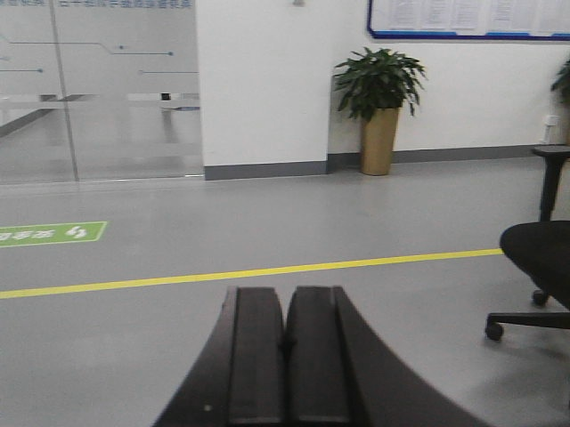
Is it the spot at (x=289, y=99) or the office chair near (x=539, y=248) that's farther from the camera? The spot at (x=289, y=99)
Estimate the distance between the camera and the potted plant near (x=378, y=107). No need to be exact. 324 cm
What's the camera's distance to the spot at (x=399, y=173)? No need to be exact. 355 cm
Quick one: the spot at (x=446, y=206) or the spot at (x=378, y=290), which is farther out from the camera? The spot at (x=446, y=206)
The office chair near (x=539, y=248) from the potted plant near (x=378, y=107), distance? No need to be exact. 222 cm
